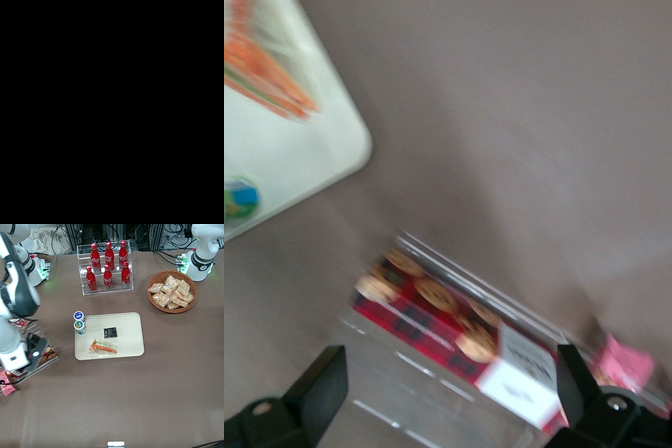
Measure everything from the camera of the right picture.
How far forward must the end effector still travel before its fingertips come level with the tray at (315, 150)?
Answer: 27.2 cm from the fingertips.
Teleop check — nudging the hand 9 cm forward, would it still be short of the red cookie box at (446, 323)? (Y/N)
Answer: Y.
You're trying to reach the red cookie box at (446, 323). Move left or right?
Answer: From what I can see, left.
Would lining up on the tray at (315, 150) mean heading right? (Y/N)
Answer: N.
